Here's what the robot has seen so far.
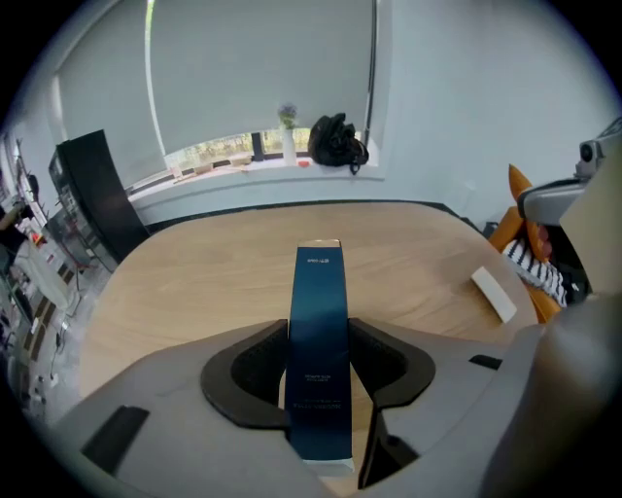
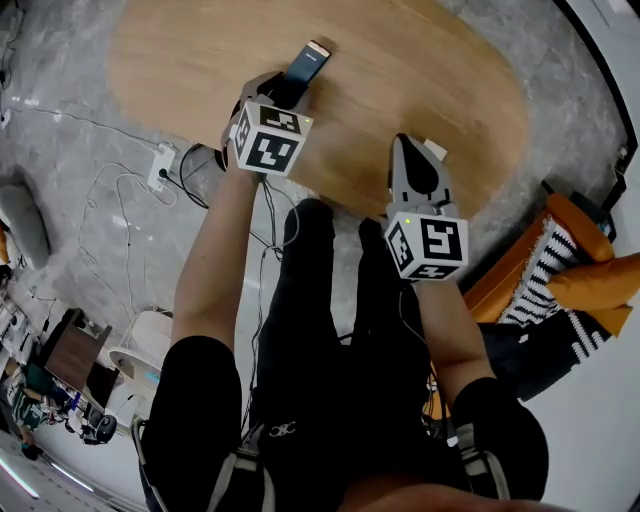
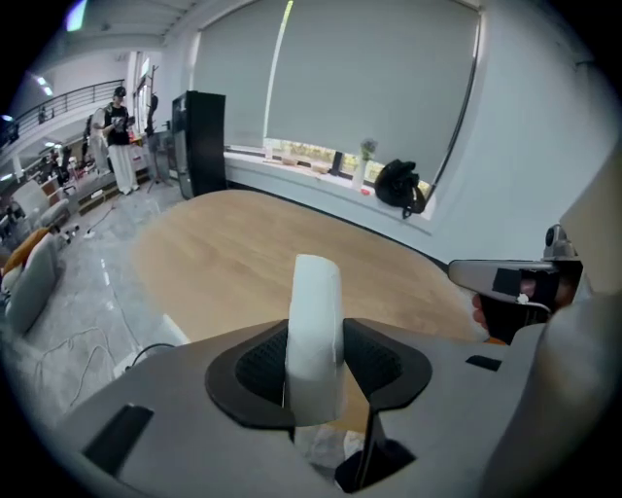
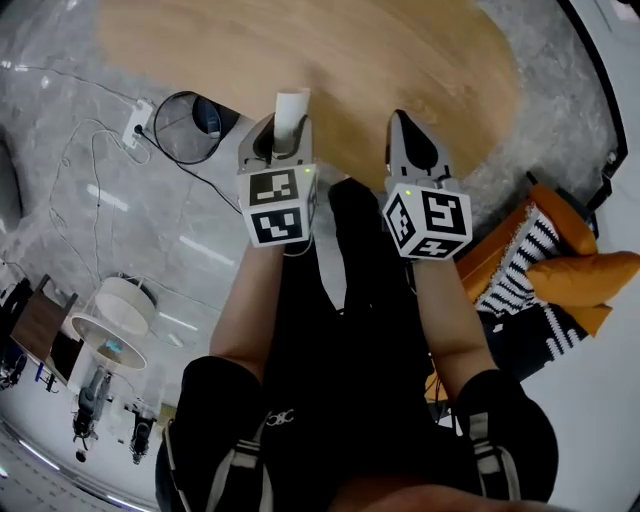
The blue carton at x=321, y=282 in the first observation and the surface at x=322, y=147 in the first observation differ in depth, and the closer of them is the blue carton at x=321, y=282 in the first observation.
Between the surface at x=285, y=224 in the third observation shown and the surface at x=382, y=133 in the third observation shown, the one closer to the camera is the surface at x=285, y=224 in the third observation shown.
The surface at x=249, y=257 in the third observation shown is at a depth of 30.2cm.
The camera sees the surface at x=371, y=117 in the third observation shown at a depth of 90.9cm.
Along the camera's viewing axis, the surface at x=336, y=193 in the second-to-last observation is 120.2cm out.
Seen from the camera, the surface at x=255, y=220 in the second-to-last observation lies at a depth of 41.4cm.
